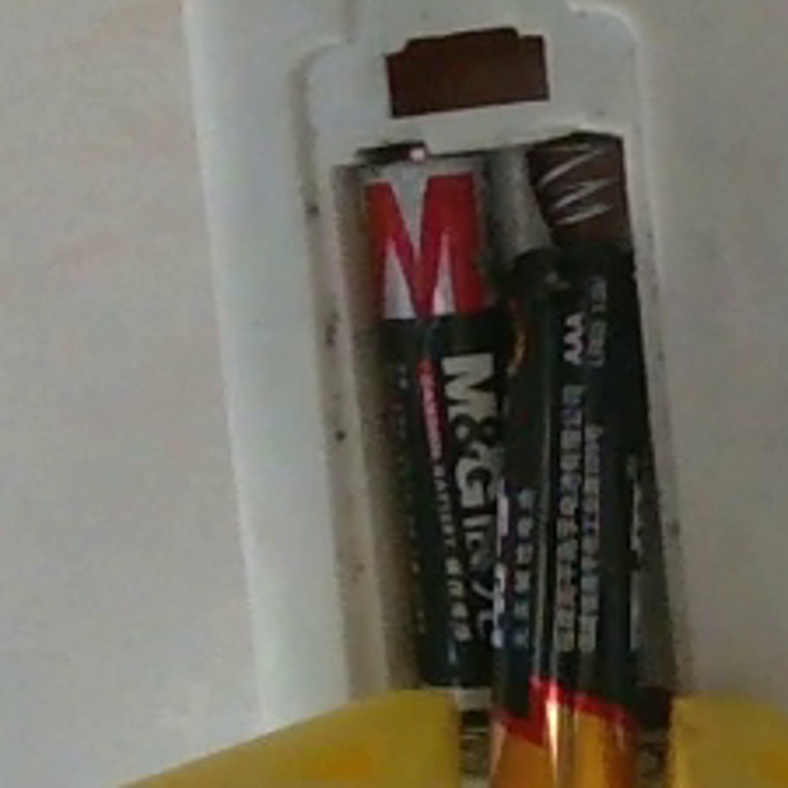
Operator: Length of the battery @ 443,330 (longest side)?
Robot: about 1.7 inches
